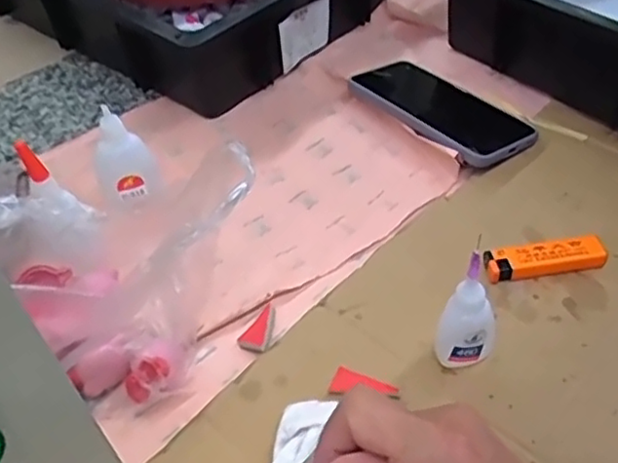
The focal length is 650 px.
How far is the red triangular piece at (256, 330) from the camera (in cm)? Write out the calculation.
Edges: (274, 307), (239, 346)
Real span across the line of sight ≈ 3.3 cm
Apparent span = √((274 − 239)² + (346 − 307)²) = 52 px
Depth = focal length × real span / apparent span = 650 × 3.3 / 52 = 41.2 cm
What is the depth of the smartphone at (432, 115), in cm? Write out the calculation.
Edges: (358, 73), (516, 155)
Real span across the line of sight ≈ 15.5 cm
Apparent span = √((516 − 358)² + (155 − 73)²) = 178 px
Depth = focal length × real span / apparent span = 650 × 15.5 / 178 = 56.6 cm
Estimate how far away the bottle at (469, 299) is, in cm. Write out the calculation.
Edges: (477, 240), (447, 368)
Real span across the line of sight ≈ 7.5 cm
Apparent span = √((477 − 447)² + (368 − 240)²) = 131 px
Depth = focal length × real span / apparent span = 650 × 7.5 / 131 = 37.2 cm
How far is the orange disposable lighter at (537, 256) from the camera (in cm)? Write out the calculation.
Edges: (484, 267), (605, 248)
Real span across the line of sight ≈ 8.3 cm
Apparent span = √((605 − 484)² + (267 − 248)²) = 122 px
Depth = focal length × real span / apparent span = 650 × 8.3 / 122 = 44.2 cm
